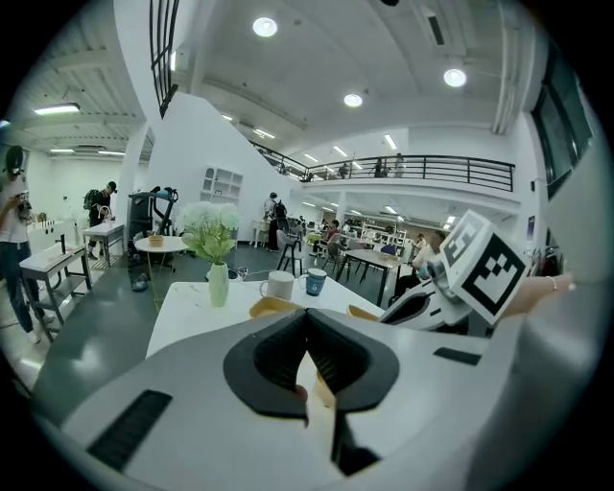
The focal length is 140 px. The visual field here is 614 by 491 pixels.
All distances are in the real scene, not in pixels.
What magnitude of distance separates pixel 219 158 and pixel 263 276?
2.957 meters

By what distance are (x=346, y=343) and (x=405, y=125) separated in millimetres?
5674

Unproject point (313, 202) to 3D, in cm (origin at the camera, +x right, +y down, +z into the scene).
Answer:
(34.9, -157.2, 584.2)

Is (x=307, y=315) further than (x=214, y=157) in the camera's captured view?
No

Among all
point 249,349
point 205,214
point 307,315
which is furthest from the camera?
point 205,214

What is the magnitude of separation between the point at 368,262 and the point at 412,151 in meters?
4.428

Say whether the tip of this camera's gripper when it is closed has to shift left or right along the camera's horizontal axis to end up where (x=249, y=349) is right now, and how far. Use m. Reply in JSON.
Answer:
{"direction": "left", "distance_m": 0.034}

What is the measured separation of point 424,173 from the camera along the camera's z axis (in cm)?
317.0

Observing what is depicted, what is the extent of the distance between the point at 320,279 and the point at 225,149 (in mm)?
3936

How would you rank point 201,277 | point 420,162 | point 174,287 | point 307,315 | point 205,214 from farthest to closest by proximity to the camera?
point 420,162 → point 201,277 → point 174,287 → point 205,214 → point 307,315

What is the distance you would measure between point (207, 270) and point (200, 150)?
8.935 feet

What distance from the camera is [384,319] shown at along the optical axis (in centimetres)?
17.1

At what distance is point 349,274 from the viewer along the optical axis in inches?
123.08

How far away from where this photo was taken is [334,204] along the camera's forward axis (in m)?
5.503

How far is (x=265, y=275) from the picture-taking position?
2341 mm

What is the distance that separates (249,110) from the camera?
3.850 meters

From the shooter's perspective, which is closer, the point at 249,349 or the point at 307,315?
the point at 249,349

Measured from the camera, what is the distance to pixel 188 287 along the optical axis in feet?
1.291

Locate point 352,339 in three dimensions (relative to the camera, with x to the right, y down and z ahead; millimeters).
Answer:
(24, 50, 64)

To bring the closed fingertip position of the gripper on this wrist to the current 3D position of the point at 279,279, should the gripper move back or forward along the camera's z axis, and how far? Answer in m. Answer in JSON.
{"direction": "forward", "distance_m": 0.316}

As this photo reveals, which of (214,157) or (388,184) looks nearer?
(214,157)

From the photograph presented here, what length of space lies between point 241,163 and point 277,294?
155.24 inches

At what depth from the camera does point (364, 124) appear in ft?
12.571

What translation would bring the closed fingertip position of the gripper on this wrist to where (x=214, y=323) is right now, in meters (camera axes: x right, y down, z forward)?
(-0.228, 0.150, 0.181)

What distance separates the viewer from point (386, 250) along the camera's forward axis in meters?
3.484

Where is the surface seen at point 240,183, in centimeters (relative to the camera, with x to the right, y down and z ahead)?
(-166.7, -148.3, 342.2)

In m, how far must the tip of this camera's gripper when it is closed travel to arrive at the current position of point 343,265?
1.801
